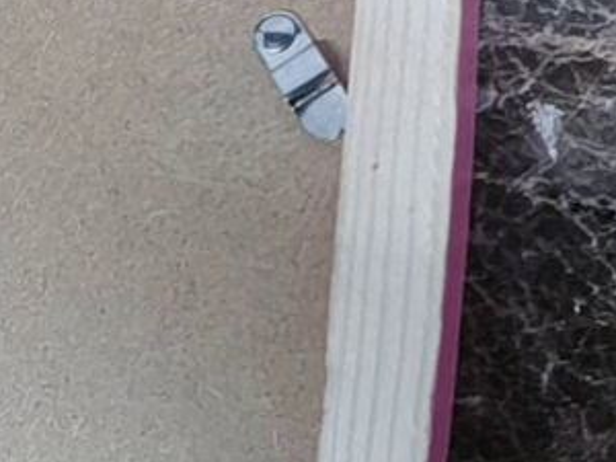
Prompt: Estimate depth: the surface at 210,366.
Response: approximately 108 millimetres

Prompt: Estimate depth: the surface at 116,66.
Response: approximately 119 millimetres

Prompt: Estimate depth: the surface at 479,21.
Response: approximately 103 millimetres

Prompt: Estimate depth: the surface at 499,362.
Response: approximately 99 millimetres

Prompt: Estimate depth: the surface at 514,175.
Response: approximately 101 millimetres

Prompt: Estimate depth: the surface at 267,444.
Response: approximately 104 millimetres

